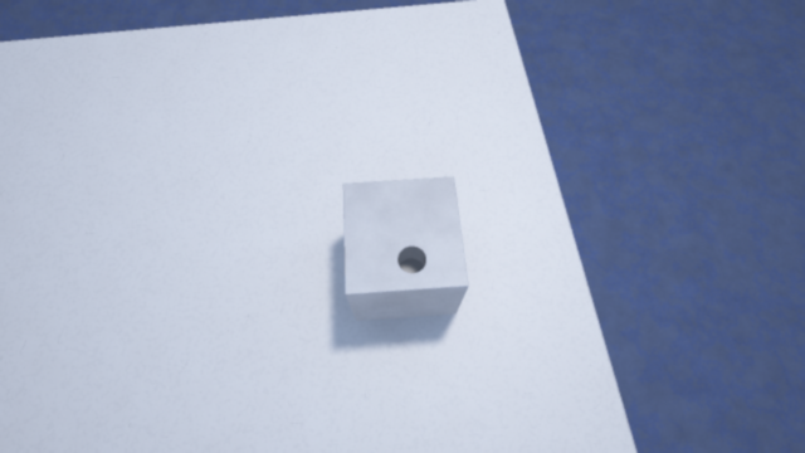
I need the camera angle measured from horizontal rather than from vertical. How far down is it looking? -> 66°
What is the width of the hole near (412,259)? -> 2 cm
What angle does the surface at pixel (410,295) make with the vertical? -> 1°
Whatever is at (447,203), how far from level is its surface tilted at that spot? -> 0°
